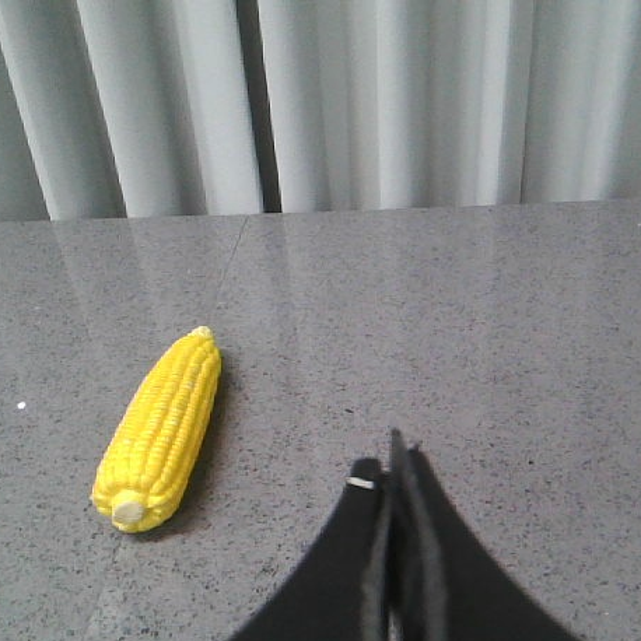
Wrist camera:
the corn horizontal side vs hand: Left
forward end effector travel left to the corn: 8.5 inches
